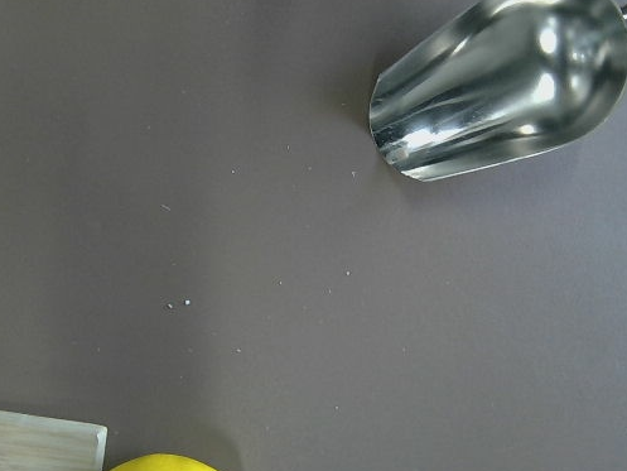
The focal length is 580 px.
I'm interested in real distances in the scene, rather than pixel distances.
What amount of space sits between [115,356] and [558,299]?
0.288 m

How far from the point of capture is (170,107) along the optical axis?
362 mm

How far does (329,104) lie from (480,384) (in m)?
0.206

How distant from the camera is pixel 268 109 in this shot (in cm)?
36.6

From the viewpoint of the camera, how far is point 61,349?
364 mm

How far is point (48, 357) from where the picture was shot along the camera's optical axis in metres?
0.364

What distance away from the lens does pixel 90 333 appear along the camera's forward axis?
36.5 centimetres

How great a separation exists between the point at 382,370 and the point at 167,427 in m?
0.143

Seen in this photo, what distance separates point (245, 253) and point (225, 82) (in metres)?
0.106

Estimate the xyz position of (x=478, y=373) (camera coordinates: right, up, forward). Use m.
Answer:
(0.109, -0.091, 0.381)

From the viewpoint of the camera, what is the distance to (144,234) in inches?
14.34

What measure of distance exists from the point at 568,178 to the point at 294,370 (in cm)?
21.6

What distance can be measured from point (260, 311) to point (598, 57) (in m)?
0.251

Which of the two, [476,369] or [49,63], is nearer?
[49,63]

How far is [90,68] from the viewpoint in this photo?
358mm

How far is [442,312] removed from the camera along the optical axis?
378mm

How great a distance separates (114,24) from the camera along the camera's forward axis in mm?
358

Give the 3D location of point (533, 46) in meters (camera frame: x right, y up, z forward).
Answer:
(0.127, 0.110, 0.342)

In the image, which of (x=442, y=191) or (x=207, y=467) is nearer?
(x=207, y=467)

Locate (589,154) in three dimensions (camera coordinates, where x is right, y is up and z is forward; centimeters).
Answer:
(17.9, 5.2, 38.0)

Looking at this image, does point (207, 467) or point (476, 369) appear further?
point (476, 369)
